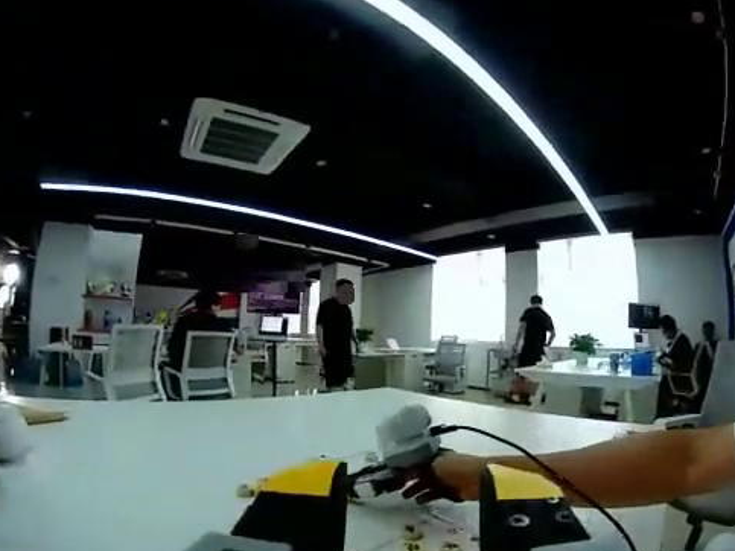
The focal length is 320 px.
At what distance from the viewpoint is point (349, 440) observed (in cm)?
67.1

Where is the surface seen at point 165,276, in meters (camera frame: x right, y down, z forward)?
(-3.489, -0.113, 4.758)

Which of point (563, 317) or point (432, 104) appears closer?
point (432, 104)

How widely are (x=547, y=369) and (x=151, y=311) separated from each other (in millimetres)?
5530

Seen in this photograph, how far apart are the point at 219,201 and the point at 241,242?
5.682 feet

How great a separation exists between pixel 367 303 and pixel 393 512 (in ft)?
21.522

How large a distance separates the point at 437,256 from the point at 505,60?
4.680 metres

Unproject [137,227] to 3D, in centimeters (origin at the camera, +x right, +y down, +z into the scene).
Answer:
(-390.5, -95.9, 441.1)

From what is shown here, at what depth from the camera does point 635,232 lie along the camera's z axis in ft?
11.560

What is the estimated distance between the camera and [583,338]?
271.2 cm

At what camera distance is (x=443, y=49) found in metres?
1.422

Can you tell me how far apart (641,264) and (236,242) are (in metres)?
6.658

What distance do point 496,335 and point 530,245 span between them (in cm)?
162.8

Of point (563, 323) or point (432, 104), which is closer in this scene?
point (432, 104)

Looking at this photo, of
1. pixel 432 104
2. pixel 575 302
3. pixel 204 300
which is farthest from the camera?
pixel 575 302

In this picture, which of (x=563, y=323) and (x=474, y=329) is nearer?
(x=563, y=323)

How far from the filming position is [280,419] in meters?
0.823

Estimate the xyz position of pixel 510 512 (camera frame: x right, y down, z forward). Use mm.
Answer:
(38, 64, 63)

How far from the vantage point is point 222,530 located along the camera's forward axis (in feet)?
0.900

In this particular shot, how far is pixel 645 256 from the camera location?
335.0cm

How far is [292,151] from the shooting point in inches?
118.11

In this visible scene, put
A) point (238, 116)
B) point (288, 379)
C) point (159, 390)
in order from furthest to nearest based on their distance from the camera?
1. point (288, 379)
2. point (238, 116)
3. point (159, 390)

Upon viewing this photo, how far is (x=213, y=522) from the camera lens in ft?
0.939
